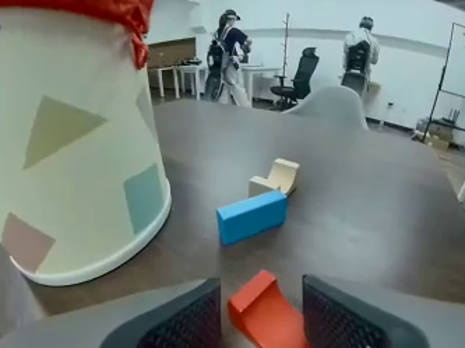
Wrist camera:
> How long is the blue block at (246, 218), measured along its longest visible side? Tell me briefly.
I'd put the blue block at (246, 218) at 6 centimeters.
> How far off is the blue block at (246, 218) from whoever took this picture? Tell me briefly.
Looks like 17 centimeters.
